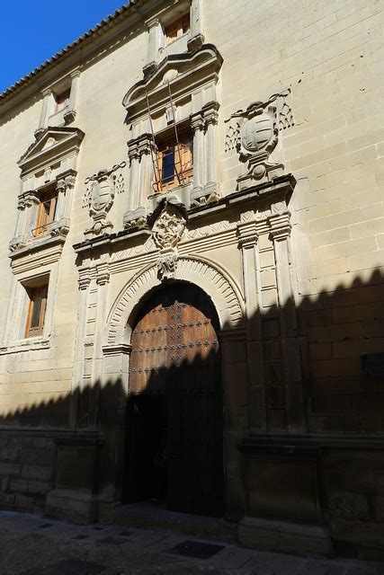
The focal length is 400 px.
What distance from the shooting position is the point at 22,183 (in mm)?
10828

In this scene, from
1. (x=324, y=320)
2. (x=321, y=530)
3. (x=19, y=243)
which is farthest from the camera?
(x=19, y=243)

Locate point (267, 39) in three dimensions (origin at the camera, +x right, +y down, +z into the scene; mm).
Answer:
(1357, -4449, 7266)

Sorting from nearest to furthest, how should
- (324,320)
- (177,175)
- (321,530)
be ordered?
(321,530), (324,320), (177,175)

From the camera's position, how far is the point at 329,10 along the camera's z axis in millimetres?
6652

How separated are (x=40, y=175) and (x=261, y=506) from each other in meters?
9.32

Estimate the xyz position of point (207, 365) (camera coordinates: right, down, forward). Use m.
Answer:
(0.23, 1.19, 6.18)

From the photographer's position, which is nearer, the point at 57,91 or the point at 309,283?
the point at 309,283

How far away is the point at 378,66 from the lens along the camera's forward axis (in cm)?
585

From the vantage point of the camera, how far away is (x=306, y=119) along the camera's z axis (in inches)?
248

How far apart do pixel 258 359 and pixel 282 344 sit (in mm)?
405

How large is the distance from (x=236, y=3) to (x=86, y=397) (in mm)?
8188

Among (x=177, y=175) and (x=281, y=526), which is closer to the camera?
(x=281, y=526)

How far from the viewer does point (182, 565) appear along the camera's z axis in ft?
14.4

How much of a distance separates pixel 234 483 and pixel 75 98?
989cm

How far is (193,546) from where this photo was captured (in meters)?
4.98

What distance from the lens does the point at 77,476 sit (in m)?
6.75

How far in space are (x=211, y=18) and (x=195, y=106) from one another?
2.20 m

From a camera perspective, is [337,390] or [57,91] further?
[57,91]

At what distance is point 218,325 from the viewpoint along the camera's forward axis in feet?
20.4

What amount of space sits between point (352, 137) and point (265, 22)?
3.31 meters

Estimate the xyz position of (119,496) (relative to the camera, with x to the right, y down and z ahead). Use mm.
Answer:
(-1153, 3311, 6406)

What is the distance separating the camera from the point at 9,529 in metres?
6.19
